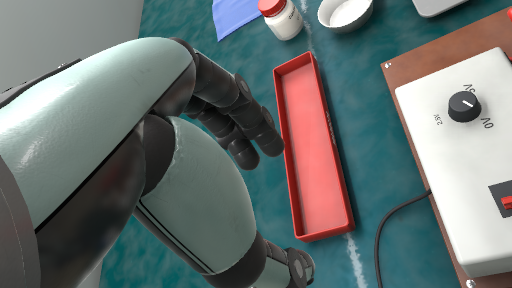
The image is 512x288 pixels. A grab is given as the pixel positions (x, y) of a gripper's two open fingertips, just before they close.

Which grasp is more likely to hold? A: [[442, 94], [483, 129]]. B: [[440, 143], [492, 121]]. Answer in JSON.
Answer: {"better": "A", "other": "misses"}

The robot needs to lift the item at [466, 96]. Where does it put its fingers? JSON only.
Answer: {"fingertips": [[437, 115], [491, 103]]}

